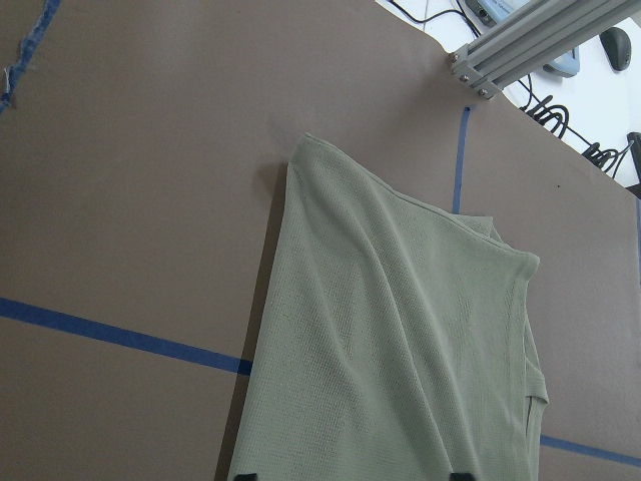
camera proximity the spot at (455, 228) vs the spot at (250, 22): spot at (250, 22)
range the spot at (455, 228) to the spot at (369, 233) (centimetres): 11.7
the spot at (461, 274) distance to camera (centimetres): 47.9
